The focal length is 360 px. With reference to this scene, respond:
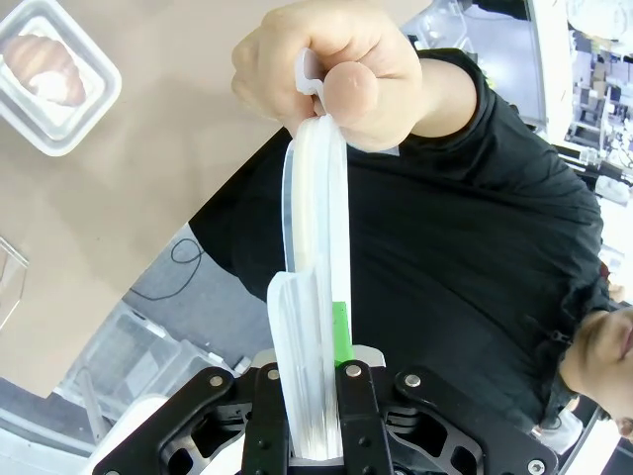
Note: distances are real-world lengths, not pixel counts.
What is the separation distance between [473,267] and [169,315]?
1.48 metres

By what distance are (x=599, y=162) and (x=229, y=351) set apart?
2.11 metres

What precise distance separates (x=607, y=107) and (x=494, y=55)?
2983mm

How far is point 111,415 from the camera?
4.772 ft

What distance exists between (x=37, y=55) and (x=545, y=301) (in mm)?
683

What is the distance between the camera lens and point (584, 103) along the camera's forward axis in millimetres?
3616

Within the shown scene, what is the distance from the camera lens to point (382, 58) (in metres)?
0.17

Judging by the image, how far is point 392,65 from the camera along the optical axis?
0.559 feet

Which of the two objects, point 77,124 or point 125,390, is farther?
point 125,390

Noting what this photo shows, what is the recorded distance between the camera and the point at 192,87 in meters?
0.47

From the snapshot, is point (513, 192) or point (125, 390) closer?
point (513, 192)

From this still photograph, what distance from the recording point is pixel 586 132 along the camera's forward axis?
155.12 inches

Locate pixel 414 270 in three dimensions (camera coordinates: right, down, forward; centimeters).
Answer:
(12.5, 3.3, 44.9)

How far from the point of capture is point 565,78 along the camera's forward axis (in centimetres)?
168.4

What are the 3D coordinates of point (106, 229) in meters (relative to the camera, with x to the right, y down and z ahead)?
(-0.306, -0.023, 0.464)

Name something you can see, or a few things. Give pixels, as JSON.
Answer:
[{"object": "clear lid", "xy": [315, 247]}]

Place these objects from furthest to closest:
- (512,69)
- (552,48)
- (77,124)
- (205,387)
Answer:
(512,69)
(552,48)
(77,124)
(205,387)

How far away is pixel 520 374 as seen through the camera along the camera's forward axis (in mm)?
384
